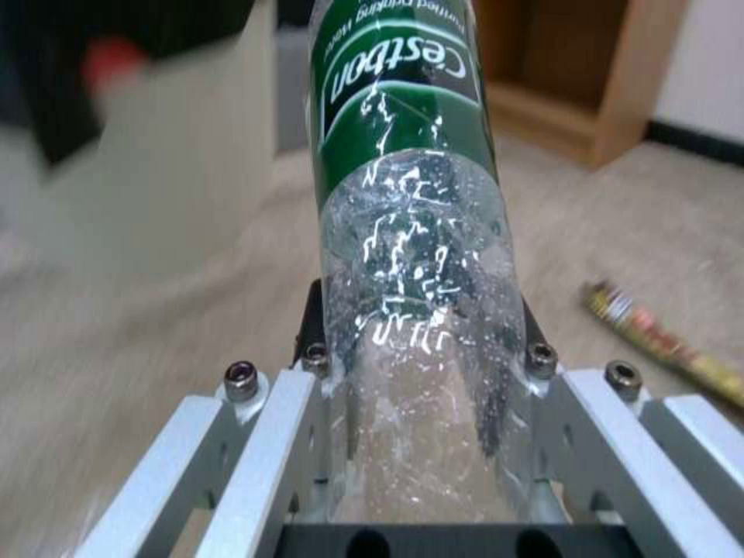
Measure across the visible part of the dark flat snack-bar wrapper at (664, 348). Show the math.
Physical size ≈ 4.0 cm
Edge pixels: (655, 361), (674, 334)
Size in the image = √((674 - 655)² + (361 - 334)²) = 33 px
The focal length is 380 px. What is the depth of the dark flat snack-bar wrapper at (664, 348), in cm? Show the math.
Distance from the camera = focal length · physical size / size in the image = 380 · 4.0 / 33 = 46.1 cm
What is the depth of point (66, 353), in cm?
42.2
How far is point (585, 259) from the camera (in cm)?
59.9
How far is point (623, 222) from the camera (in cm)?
68.6
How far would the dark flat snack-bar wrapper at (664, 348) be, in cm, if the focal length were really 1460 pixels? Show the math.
Distance from the camera = focal length · physical size / size in the image = 1460 · 4.0 / 33 = 177.0 cm
